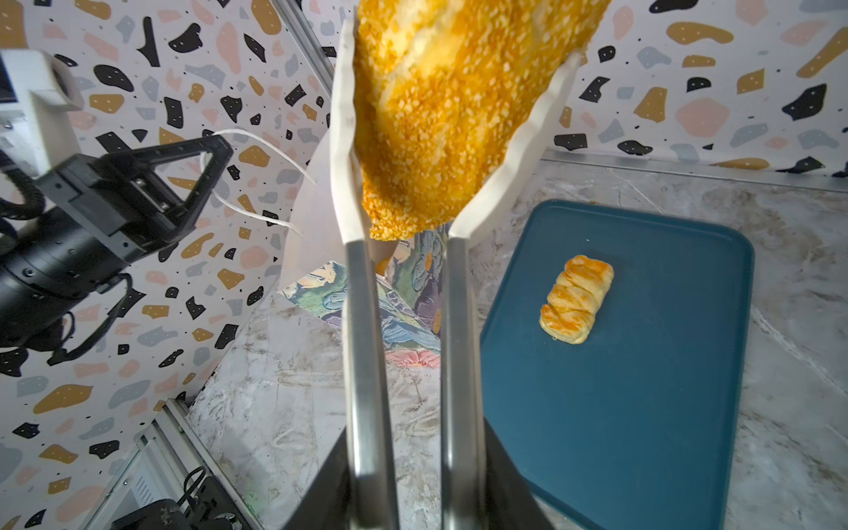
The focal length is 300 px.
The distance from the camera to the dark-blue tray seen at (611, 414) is 34.4 centimeters.
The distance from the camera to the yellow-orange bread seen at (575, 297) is 37.3 centimeters.
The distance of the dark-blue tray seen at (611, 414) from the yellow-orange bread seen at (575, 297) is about 13.1 centimeters.
